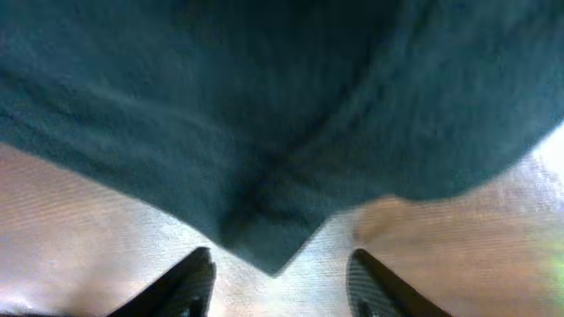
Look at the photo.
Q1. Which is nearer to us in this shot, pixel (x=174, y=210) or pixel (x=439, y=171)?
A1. pixel (x=439, y=171)

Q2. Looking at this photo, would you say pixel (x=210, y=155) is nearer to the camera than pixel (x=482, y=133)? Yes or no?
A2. no

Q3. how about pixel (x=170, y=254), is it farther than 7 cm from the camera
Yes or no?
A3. yes

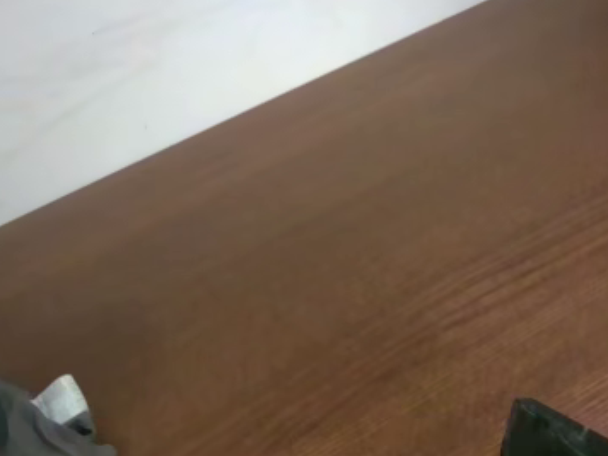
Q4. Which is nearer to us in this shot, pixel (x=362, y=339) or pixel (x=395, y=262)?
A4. pixel (x=362, y=339)

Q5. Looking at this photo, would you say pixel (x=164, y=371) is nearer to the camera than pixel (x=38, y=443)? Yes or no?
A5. no

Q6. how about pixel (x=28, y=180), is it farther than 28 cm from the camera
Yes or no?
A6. yes

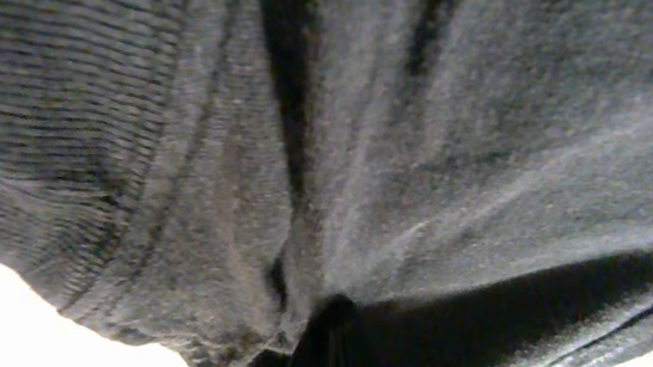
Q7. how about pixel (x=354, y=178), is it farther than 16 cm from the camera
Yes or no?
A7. no

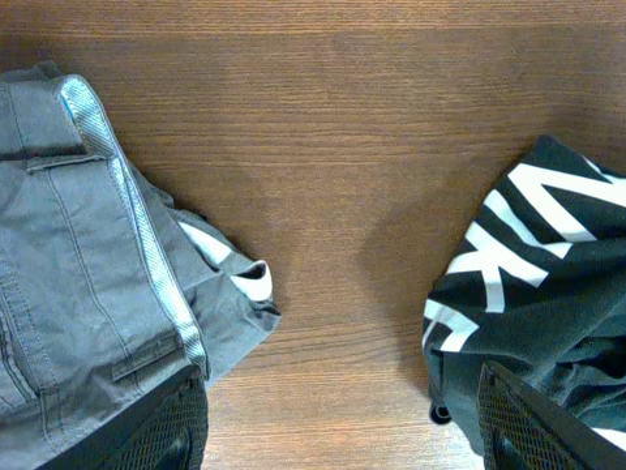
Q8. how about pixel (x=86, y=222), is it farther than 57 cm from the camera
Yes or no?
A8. no

